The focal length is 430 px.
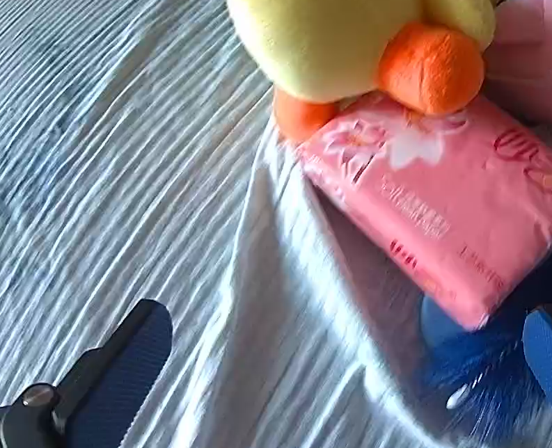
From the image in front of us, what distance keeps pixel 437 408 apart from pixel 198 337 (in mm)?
117

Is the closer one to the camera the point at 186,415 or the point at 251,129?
the point at 186,415

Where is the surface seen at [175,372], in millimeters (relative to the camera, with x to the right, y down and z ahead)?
(-50, 72, 197)

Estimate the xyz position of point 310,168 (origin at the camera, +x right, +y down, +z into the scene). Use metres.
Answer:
(0.014, -0.024, 0.181)

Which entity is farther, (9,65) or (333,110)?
(9,65)

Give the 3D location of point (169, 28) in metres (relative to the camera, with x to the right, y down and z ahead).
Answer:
(-0.081, -0.137, 0.280)

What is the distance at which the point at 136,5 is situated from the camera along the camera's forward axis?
0.294 meters

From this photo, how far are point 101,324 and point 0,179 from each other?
12.8 centimetres

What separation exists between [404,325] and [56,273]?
0.618 ft

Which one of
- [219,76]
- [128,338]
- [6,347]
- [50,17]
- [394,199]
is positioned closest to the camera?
[128,338]

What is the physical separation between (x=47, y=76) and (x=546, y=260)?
33.5 centimetres

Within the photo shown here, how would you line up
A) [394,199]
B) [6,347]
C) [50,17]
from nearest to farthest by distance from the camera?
1. [394,199]
2. [6,347]
3. [50,17]

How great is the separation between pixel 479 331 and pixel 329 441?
0.273 ft

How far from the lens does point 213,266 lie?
0.215 m

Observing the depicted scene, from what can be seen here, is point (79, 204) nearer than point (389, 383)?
No

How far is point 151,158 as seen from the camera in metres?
0.241

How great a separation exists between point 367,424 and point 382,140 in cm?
12.6

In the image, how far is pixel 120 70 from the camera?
269 millimetres

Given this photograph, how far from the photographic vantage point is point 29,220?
0.770 ft

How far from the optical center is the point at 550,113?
0.165 metres

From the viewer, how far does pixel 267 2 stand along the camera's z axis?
0.435ft

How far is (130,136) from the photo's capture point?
0.249 metres

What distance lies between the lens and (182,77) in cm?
26.2
